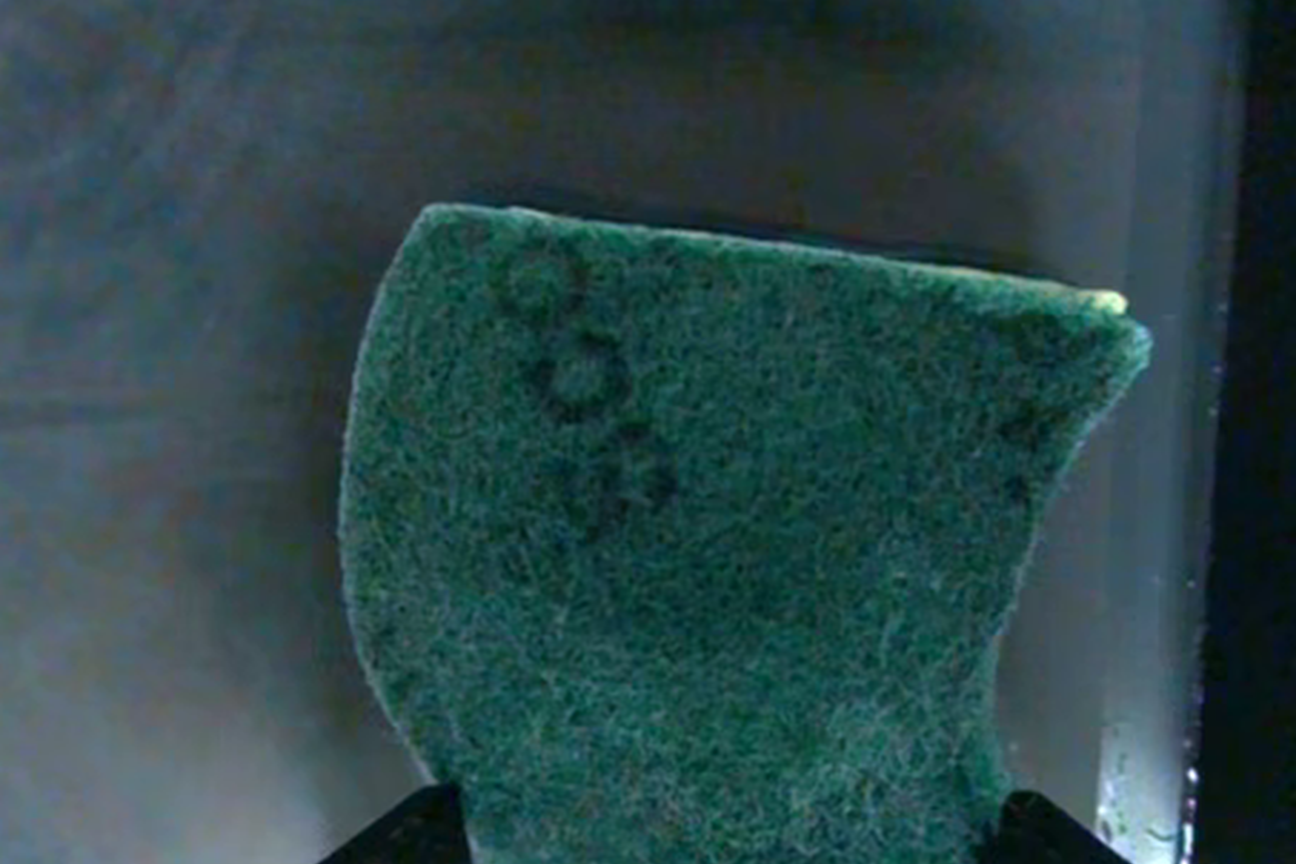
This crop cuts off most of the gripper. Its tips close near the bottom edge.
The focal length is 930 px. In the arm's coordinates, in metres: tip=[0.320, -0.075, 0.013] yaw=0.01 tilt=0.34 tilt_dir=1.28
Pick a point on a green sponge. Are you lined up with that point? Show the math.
Green sponge: at (725, 567)
Where the gripper would land: (721, 839)
Gap right in the picture ≈ -0.001 m
Gap up in the picture ≈ 0.029 m
Picture right, in the arm's axes = (cos(yaw), sin(yaw)) = (cos(0.01), sin(0.01)) = (1.000, 0.010)
Picture up, in the arm's axes = (-sin(yaw), cos(yaw)) = (-0.010, 1.000)
Move = gap right * picture right + gap up * picture up = -0.001 * (1.000, 0.010) + 0.029 * (-0.010, 1.000) = (-0.001, 0.029) m
Goal = tip + move = (0.320, -0.075) + (-0.001, 0.029) = (0.319, -0.046) m
Distance to move = sqrt((-0.001)^2 + 0.029^2) = 0.029 m
Lined up (within 0.02 m)? 0.029 >= 0.02, so no
